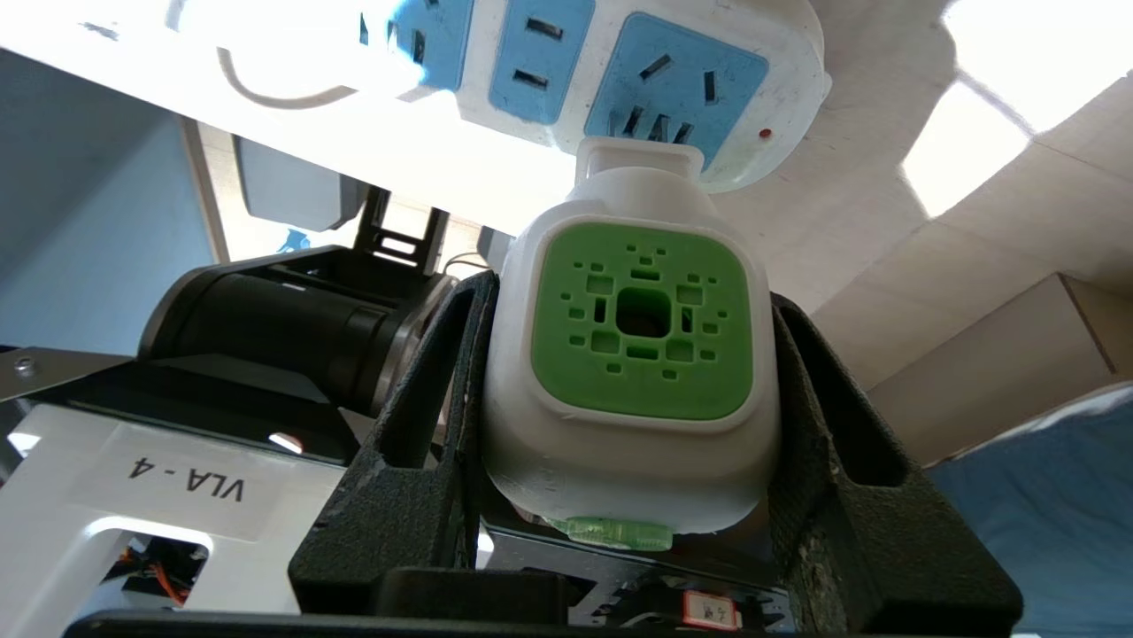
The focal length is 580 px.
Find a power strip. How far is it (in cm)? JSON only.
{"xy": [682, 72], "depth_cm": 13.1}
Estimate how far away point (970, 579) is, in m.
0.07
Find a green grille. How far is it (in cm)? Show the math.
Pixel: (643, 320)
Endpoints: (536, 309), (750, 334)
Apparent span = √((750 - 536)² + (334 - 309)²) = 215 px
Actual span ≈ 3.9 cm
Distance = focal length × actual span / apparent span = 580 × 3.9 / 215 = 10.5 cm
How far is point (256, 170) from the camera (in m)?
0.90
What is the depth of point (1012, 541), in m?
1.05
